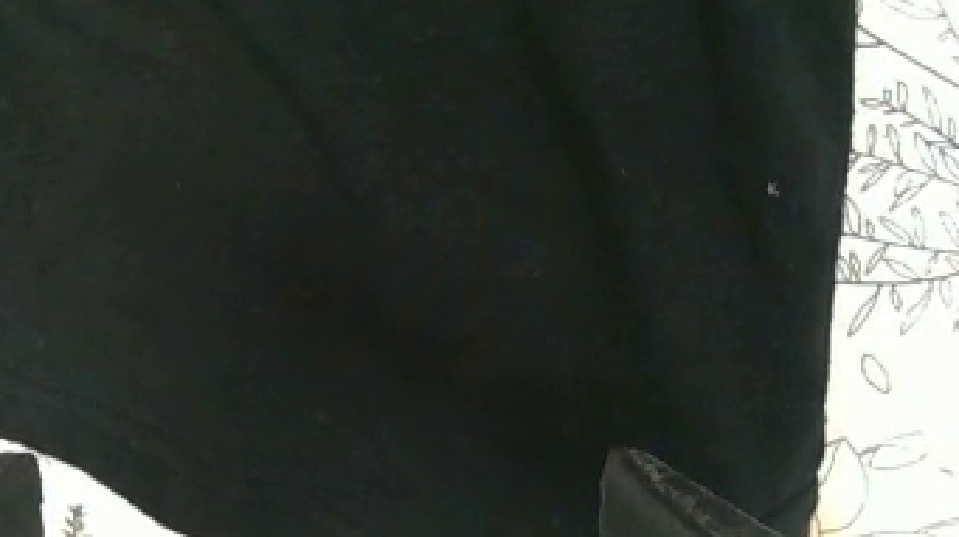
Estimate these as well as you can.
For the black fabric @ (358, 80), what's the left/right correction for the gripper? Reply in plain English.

Centering the tool tip on the black fabric @ (358, 80) calls for a sideways translation of 0.6 cm right.

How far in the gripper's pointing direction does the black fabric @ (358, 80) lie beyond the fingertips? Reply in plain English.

In the pointing direction, the distance still to close between the jaws and the black fabric @ (358, 80) is 7.5 cm.

